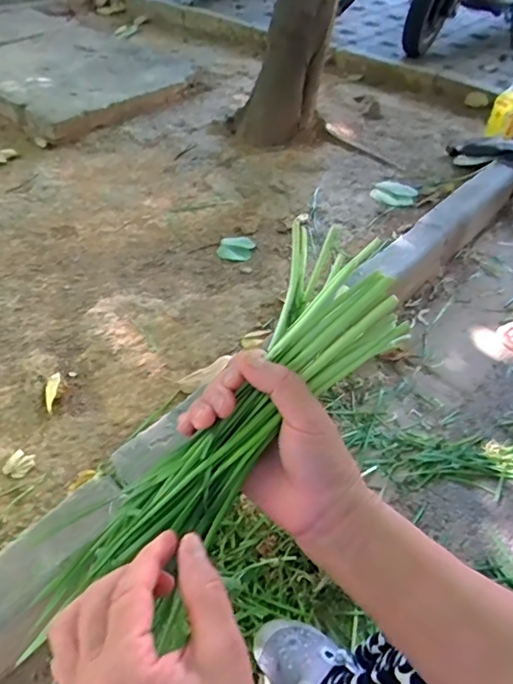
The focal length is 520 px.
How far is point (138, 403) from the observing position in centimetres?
103.1

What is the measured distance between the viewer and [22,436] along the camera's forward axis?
957 millimetres

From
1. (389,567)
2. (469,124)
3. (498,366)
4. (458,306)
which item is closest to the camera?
(389,567)

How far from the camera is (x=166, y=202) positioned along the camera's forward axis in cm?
166.5

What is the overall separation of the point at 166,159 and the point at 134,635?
180.0cm

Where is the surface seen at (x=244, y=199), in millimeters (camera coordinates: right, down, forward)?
(-38, -451, 1635)

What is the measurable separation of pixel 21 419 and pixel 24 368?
4.84 inches

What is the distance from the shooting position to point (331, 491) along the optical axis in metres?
0.306

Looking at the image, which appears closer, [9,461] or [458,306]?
[9,461]

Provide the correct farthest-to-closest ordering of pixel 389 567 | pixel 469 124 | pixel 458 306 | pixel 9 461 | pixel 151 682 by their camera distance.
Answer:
pixel 469 124
pixel 458 306
pixel 9 461
pixel 389 567
pixel 151 682

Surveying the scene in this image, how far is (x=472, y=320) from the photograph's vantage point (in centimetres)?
128.5

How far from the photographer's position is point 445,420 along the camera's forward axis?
1.056 m

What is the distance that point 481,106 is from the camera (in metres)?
2.043

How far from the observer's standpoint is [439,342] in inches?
48.30

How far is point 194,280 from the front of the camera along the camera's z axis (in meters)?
1.340

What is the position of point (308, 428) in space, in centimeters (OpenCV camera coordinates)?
(3.1, 5.1, 30.4)

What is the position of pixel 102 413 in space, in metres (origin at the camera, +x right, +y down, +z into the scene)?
(-0.299, 0.139, 1.002)

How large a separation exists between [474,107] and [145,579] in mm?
2294

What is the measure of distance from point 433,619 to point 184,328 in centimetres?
95.4

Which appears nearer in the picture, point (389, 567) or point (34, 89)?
point (389, 567)

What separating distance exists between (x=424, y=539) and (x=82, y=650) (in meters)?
0.201

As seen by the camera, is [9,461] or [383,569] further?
[9,461]

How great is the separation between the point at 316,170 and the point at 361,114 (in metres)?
0.503
